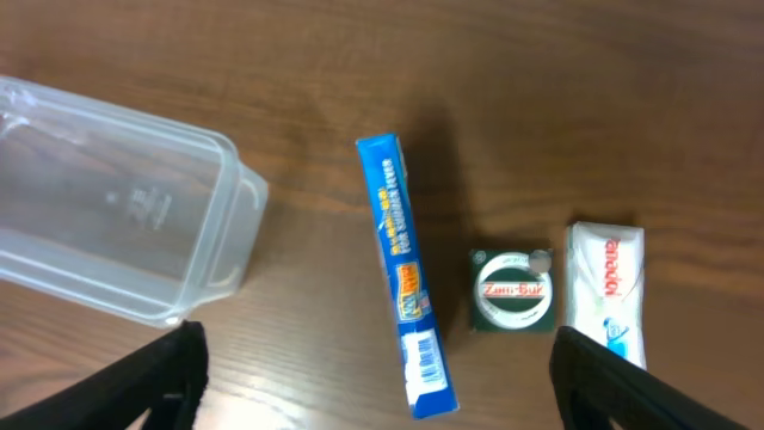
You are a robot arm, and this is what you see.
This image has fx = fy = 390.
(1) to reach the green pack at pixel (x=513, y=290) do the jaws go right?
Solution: Yes
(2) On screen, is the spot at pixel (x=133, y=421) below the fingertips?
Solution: Yes
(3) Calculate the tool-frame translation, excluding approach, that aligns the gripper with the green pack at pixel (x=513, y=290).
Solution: Right by 0.102 m, then down by 0.106 m
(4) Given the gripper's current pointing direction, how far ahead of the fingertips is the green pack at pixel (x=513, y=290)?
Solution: About 0.174 m
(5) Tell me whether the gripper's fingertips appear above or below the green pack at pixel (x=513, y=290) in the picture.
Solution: Below
